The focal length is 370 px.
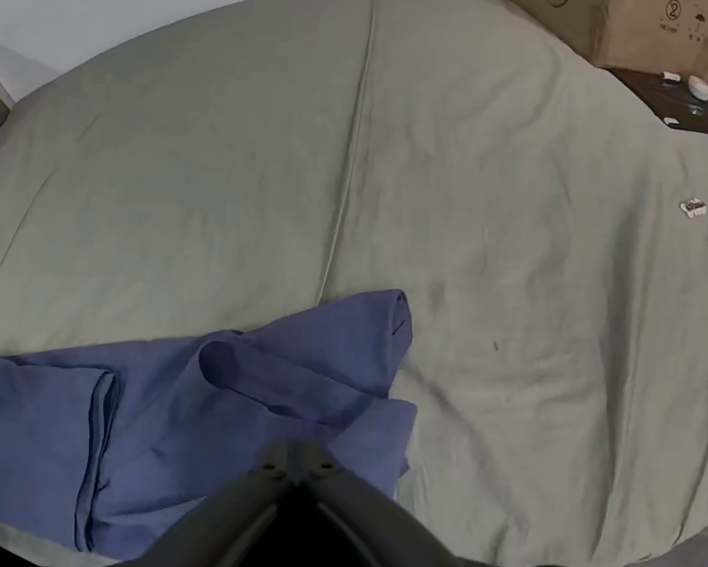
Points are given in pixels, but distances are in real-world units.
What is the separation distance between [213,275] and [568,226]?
1.053ft

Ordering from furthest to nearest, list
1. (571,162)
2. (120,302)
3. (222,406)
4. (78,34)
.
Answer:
(78,34) > (571,162) > (120,302) > (222,406)

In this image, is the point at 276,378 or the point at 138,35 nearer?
the point at 276,378

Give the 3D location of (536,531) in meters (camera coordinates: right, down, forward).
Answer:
(0.123, 0.153, 0.186)

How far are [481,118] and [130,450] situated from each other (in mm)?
475

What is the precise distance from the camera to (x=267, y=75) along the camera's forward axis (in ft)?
1.60

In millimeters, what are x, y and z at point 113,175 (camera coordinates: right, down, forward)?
(-315, -148, 410)

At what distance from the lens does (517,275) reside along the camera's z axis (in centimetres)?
28.4

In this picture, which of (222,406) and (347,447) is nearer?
(347,447)

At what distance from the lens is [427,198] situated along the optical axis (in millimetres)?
331

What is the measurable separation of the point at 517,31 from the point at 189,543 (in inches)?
30.08

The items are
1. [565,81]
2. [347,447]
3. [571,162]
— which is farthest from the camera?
[565,81]

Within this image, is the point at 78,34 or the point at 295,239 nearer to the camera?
the point at 295,239

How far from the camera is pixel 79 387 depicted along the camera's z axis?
0.812 feet

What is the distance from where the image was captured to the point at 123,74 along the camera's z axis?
620 millimetres

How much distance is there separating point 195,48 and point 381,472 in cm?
79.3

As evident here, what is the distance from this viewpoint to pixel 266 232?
0.33m

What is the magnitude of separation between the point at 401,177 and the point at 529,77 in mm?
291

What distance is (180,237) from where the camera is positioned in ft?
1.10

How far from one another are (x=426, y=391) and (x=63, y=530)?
0.30 meters

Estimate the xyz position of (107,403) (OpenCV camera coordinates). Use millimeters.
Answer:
(-196, 98, 244)

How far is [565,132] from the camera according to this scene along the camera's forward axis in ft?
1.22

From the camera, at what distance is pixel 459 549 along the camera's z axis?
0.610ft
